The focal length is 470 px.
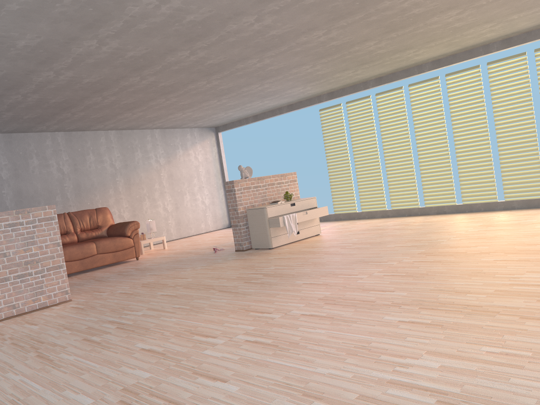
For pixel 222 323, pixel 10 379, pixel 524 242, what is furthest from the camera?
pixel 524 242

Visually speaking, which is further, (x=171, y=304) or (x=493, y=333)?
(x=171, y=304)

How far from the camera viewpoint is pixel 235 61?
5.74m

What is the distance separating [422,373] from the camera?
2.09 m

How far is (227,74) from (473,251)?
3801mm

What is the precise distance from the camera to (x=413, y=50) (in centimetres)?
657

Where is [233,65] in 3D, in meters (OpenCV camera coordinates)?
(-0.46, -1.72, 5.87)

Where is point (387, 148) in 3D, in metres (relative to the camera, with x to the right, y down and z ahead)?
(2.08, -0.95, 8.28)

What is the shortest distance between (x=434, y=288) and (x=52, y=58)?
4081mm

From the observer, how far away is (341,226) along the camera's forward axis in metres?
8.14

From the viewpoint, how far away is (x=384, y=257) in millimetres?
4828

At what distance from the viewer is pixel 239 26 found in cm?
450

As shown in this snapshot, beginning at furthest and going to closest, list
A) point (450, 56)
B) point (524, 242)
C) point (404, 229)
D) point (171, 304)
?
1. point (450, 56)
2. point (404, 229)
3. point (524, 242)
4. point (171, 304)

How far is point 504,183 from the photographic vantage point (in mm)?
7021

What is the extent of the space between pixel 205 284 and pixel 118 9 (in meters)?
2.69

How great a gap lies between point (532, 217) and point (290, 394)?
16.9ft

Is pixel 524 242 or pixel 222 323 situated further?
pixel 524 242

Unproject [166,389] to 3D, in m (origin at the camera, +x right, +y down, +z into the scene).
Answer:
(-0.51, 0.93, 2.33)

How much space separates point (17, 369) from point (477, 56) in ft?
23.0

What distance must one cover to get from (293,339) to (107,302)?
2620mm

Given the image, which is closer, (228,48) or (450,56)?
(228,48)

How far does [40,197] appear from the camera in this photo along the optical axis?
840 cm

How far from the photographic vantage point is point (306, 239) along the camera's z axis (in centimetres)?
720
